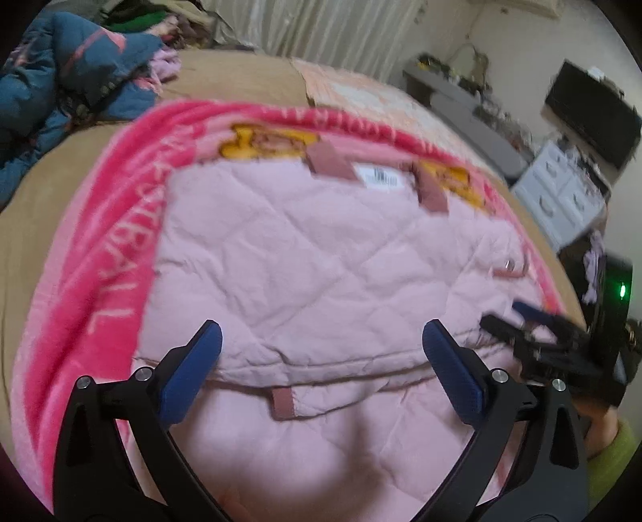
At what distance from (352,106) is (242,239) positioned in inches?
27.48

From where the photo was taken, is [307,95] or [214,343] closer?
[214,343]

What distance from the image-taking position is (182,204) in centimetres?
16.8

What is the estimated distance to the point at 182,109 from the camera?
34.5cm

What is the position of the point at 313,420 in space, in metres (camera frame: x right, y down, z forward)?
(-0.005, 0.109, 0.138)

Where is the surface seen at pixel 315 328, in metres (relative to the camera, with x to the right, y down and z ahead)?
(-0.003, 0.042, 0.137)

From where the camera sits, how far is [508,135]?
1320 millimetres

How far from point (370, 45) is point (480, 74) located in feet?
3.799

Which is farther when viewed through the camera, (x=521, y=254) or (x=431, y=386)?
(x=521, y=254)

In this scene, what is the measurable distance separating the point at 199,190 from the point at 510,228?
48.2 cm

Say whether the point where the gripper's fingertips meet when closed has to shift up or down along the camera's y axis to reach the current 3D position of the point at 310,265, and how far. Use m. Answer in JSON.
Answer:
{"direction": "up", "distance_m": 0.029}

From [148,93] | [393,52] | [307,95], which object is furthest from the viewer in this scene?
[393,52]

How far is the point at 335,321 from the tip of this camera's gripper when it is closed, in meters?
0.015

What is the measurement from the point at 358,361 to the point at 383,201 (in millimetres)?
150

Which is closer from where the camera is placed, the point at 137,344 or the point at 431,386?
the point at 137,344

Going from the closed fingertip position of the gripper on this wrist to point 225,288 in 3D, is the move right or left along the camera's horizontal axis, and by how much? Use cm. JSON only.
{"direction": "left", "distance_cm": 5.7}

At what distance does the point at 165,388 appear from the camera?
6.0 cm

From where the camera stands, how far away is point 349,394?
0.463 ft

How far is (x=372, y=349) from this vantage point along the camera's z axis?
0.137 m

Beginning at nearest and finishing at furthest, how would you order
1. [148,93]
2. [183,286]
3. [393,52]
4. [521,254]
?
[183,286], [521,254], [148,93], [393,52]

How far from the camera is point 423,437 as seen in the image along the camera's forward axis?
140mm

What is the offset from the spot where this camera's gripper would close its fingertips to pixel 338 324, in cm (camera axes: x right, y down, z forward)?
(1.1, 0.6, 1.1)

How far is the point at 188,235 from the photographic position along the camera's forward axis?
15.4 centimetres

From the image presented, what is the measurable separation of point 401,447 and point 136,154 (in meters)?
0.463

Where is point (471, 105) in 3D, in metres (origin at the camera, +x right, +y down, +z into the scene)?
(1.340, -1.337, 1.592)

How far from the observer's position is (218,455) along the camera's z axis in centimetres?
10.2

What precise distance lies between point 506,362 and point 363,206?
244mm
